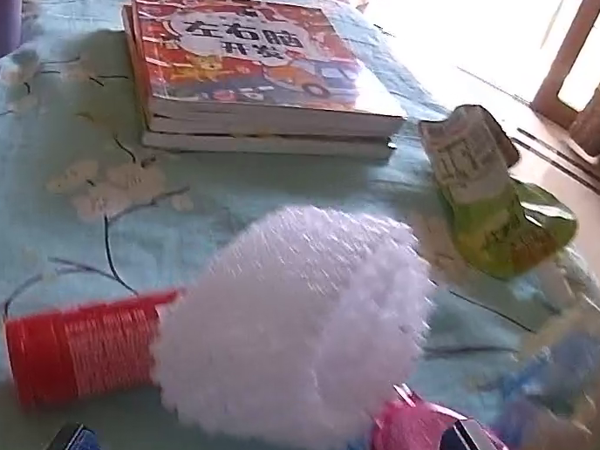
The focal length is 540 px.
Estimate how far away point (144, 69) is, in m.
0.278
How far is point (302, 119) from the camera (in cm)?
29.2
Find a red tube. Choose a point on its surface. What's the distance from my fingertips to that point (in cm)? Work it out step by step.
Where the fingertips would meet: pixel (271, 427), depth ~ 13.1 cm
Red tube: pixel (97, 349), depth ~ 15.9 cm
Ahead = object depth - fingertip depth = 15.9 - 13.1 = 2.8 cm
Right of the fingertips ~ -5.4 cm
Down from the fingertips ~ -1.6 cm
Total distance = sqrt(ahead**2 + right**2 + down**2) = sqrt(2.8**2 + (-5.4)**2 + (-1.6)**2) = 6.3 cm
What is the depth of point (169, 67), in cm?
28.2
